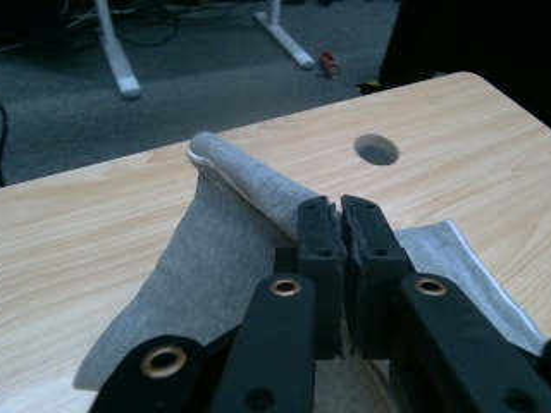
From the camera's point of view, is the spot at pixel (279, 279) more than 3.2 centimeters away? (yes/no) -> yes
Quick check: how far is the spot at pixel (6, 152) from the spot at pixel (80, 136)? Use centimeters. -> 20.8
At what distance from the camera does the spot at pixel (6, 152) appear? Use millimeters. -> 1186
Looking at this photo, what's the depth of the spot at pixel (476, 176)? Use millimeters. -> 389
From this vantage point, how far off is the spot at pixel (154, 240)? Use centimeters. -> 30.5
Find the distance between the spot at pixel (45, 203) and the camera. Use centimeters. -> 31.7
